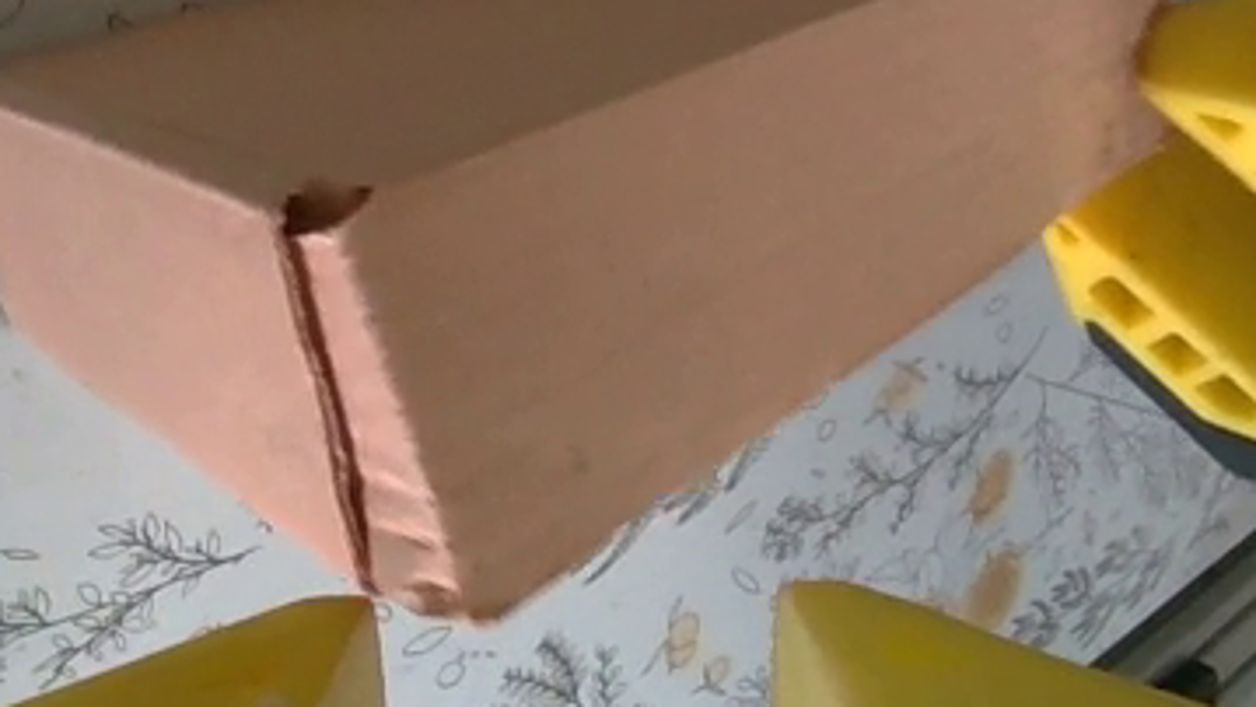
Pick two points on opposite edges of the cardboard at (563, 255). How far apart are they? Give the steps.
Actual size ≈ 15.5 cm
Edge pixels: (79, 377), (1145, 109)
Size in pixels = √((1145 − 79)² + (377 − 109)²) = 1099 px
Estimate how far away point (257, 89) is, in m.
0.156
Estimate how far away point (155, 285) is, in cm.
14.5
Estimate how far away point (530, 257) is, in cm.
12.5
